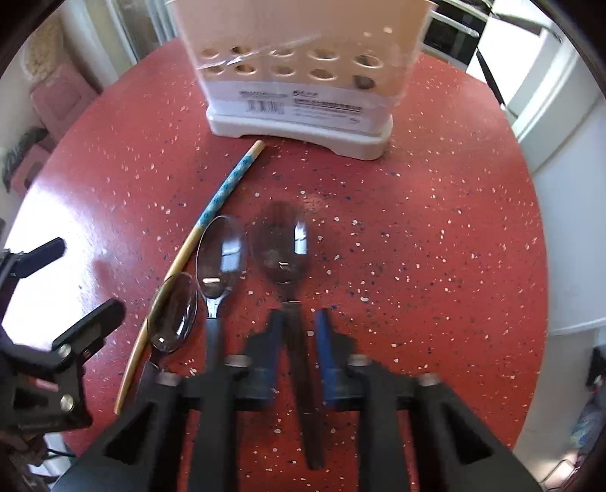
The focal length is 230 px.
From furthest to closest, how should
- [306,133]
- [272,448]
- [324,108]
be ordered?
[306,133], [324,108], [272,448]

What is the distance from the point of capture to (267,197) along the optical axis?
15.7 centimetres

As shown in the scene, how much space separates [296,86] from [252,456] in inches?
9.11

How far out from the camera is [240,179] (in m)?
0.162

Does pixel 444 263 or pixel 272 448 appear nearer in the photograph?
pixel 272 448

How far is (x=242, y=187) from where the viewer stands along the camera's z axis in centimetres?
16.0

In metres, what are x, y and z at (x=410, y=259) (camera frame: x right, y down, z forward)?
(0.076, 0.001, 0.143)

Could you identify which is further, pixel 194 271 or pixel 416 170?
pixel 416 170

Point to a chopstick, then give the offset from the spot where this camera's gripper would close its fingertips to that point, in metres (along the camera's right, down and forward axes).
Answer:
[212,212], offset (-0.058, -0.067, 0.019)

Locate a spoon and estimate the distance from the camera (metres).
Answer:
[282,242], 0.146 metres

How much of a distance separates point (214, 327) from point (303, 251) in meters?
0.071

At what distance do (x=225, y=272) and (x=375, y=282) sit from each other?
9.3cm

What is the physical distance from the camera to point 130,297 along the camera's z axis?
134 millimetres

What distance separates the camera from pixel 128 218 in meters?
0.153

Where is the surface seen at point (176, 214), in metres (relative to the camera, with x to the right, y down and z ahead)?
(-0.088, -0.032, 0.153)

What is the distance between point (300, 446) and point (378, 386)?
88mm

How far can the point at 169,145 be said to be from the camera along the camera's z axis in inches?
6.94

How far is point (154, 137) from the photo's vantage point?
0.182m

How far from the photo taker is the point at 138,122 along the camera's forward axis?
7.67 inches
